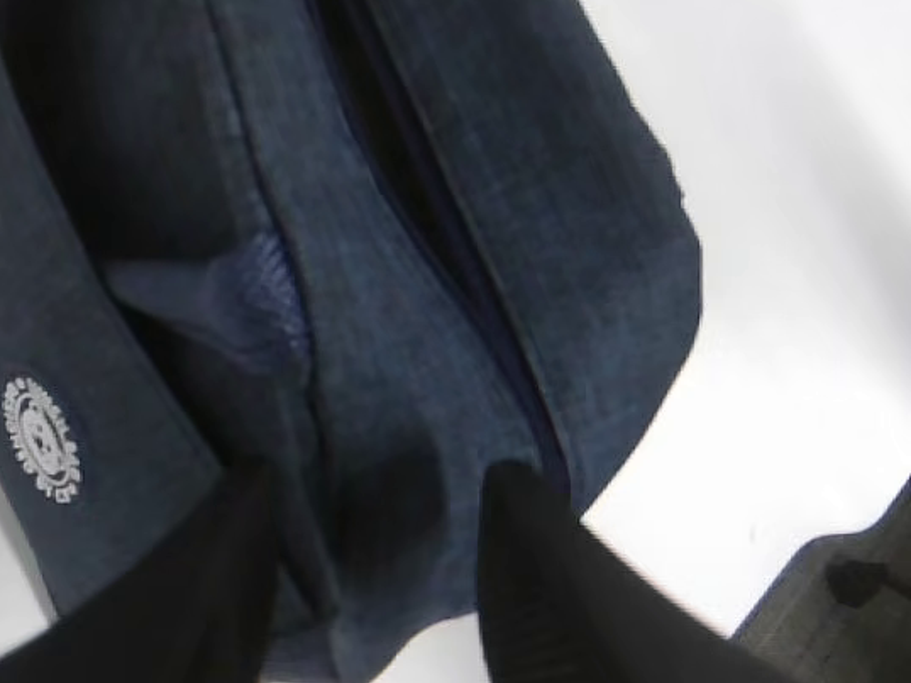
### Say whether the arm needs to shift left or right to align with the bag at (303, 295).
Left.

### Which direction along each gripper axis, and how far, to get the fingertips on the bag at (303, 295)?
Left 0.012 m, up 0.029 m and forward 0.015 m.

